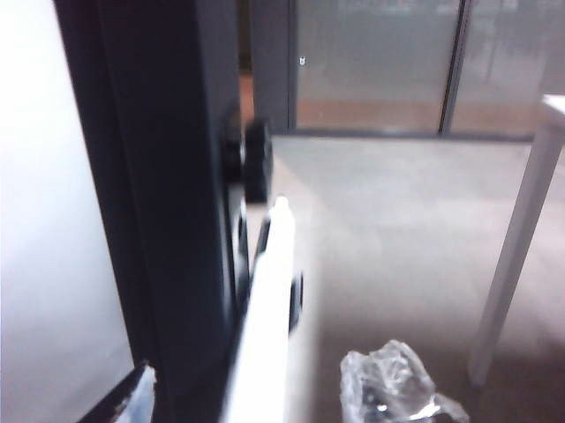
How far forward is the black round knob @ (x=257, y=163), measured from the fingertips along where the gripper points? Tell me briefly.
Close to 3.0 cm.
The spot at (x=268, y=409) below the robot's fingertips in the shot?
Yes.
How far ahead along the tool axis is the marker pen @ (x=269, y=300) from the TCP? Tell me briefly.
Something like 3.1 cm.
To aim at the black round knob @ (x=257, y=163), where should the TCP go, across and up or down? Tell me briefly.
Move 0.1 cm right and 3.9 cm up.
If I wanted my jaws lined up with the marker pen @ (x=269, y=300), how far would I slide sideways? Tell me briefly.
0.3 cm right.
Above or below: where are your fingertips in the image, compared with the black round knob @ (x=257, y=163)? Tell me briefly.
The fingertips appear below the black round knob @ (x=257, y=163) in the image.
